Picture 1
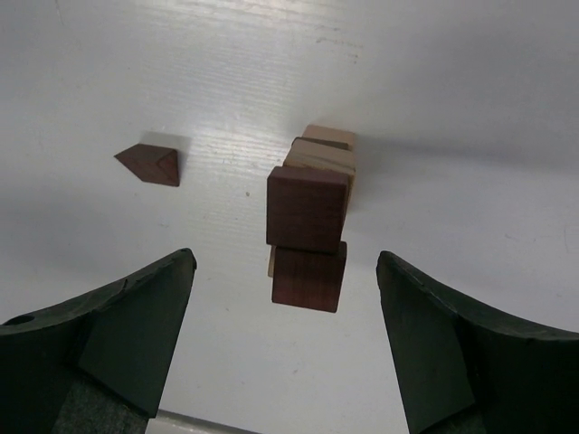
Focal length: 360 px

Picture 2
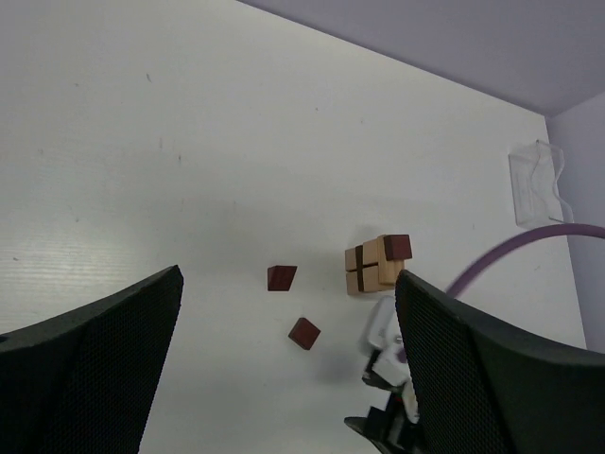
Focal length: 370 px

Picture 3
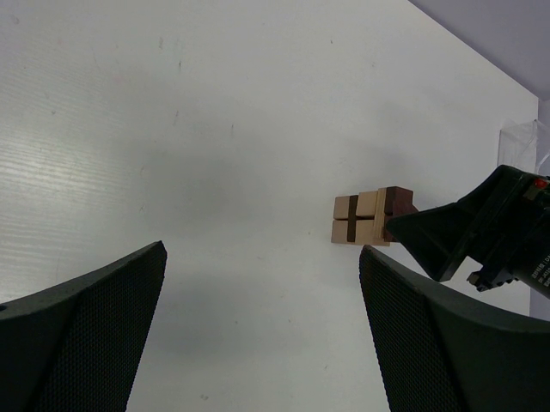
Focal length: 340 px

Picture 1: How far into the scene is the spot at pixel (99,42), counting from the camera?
The estimated depth of the spot at pixel (99,42) from the camera is 8.7 in.
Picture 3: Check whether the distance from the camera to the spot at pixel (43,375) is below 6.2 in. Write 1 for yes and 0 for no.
1
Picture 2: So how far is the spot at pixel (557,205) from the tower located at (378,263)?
Measured in 3D, the distance from the spot at pixel (557,205) to the tower located at (378,263) is 22.0 in.
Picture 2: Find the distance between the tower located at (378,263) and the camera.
From where the picture was taken, the tower located at (378,263) is about 17.9 in away.
